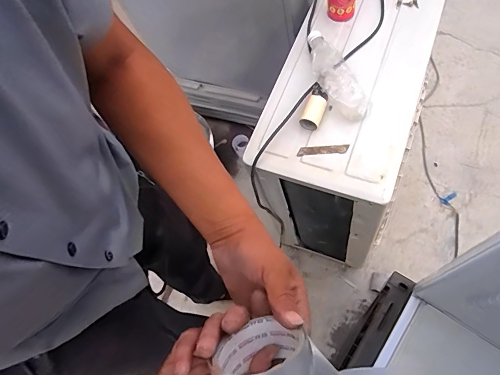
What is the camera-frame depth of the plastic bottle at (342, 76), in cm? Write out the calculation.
Edge pixels: (309, 34), (361, 119)
True span across the view ~ 20.6 cm
Span in pixels = sqrt((361 - 309)**2 + (119 - 34)**2) = 100 px
Focal length ~ 380 px
Distance = focal length * true span / span in pixels = 380 * 20.6 / 100 = 78.3 cm
